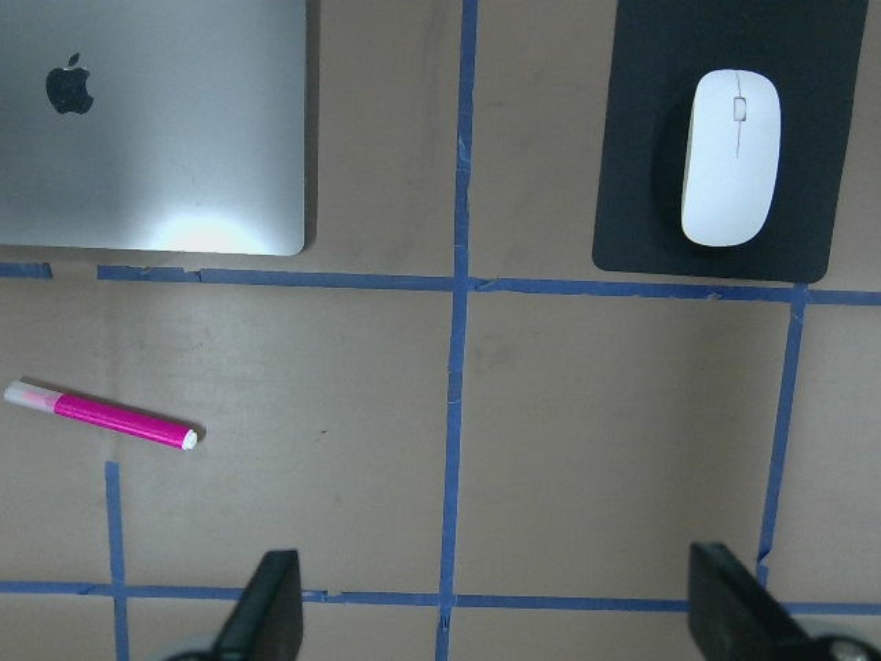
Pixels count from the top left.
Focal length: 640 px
- Estimate the distance from the camera to the mouse. [millimetres]
- approximately 409 mm
- Verify: width of the mouse > 80 mm? (Y/N)
- N
- Length of the mouse (longest side)? [millimetres]
- approximately 113 mm
